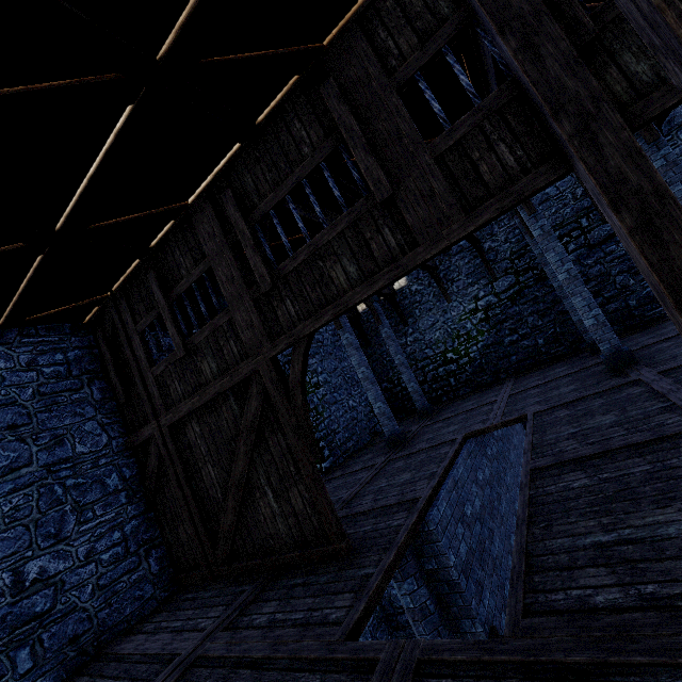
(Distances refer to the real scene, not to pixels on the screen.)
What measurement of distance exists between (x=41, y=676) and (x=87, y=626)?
683mm

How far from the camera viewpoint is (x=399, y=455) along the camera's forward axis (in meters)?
9.20

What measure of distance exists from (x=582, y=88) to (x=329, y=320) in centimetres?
318

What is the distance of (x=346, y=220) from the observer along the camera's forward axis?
164 inches

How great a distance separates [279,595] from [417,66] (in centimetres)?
666

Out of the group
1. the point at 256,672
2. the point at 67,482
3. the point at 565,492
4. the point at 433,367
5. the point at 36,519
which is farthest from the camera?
the point at 433,367

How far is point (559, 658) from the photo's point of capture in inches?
83.2

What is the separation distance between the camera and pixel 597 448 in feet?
14.9

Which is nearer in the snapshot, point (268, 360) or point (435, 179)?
point (435, 179)

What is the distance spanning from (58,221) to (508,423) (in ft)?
30.0

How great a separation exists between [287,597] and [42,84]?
6362mm

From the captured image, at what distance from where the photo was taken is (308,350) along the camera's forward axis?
476cm

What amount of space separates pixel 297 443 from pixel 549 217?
13.4 metres

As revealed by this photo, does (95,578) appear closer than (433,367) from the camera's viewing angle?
Yes

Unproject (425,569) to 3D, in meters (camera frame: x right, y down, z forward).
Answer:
(1.31, 3.53, 5.26)

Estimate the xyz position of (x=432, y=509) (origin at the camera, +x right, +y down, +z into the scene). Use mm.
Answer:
(1438, 2666, 5383)

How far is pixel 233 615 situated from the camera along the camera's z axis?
4.60 meters

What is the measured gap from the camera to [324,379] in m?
13.8

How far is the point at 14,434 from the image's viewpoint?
19.4 feet

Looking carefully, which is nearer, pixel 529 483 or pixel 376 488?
pixel 529 483

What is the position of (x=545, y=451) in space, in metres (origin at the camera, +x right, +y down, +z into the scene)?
(3.17, 1.71, 5.29)

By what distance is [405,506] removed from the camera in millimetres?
5656

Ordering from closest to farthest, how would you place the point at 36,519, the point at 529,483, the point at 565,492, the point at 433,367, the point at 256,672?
the point at 256,672
the point at 565,492
the point at 529,483
the point at 36,519
the point at 433,367
